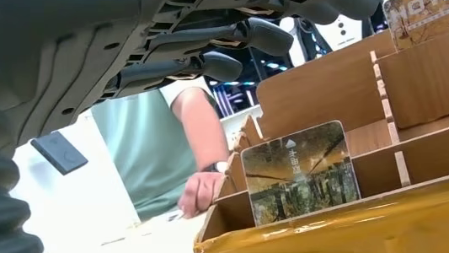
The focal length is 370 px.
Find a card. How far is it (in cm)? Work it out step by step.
Location: (301, 180)
Edges: (248, 186), (350, 159)
Size in the image = √((350 - 248)² + (186 - 159)²) = 106 px
Real size ≈ 5.3 cm
Depth = focal length × real size / size in the image = 370 × 5.3 / 106 = 18.5 cm
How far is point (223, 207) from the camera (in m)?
0.193
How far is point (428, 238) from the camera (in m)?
0.139
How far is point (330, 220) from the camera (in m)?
0.147
